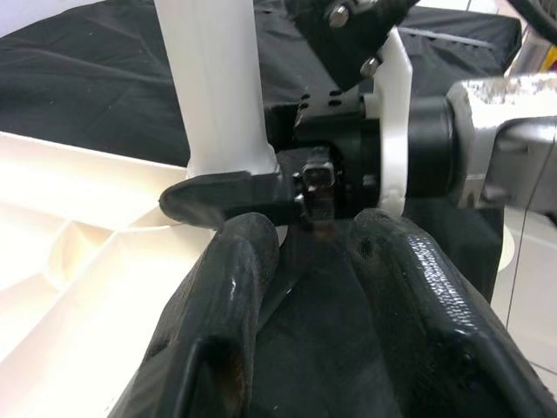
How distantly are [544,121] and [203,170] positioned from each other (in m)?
0.136

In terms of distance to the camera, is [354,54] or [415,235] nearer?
[415,235]

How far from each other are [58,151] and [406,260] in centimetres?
21.8

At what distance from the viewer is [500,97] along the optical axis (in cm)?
13.0

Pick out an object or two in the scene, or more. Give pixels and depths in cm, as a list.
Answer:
- white leg [213, 86]: 14.3 cm
- tabletop [70, 252]: 18.5 cm

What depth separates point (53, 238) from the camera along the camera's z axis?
0.187 m

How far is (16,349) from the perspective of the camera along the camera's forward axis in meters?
0.144

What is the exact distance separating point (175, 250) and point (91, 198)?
0.065 meters

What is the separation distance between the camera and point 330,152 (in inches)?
5.73

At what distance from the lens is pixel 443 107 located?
0.140 metres

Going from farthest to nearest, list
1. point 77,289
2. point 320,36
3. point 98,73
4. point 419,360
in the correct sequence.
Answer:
point 98,73 → point 77,289 → point 320,36 → point 419,360

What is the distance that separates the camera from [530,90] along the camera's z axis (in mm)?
129

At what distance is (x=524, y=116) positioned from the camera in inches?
4.90

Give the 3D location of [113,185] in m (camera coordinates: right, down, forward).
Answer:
(-0.099, -0.014, 0.206)

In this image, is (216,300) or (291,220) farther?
(291,220)

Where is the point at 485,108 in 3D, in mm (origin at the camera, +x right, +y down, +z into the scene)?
(75, -37, 128)

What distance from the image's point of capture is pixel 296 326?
178 mm

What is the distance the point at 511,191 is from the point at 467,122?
3.3 centimetres
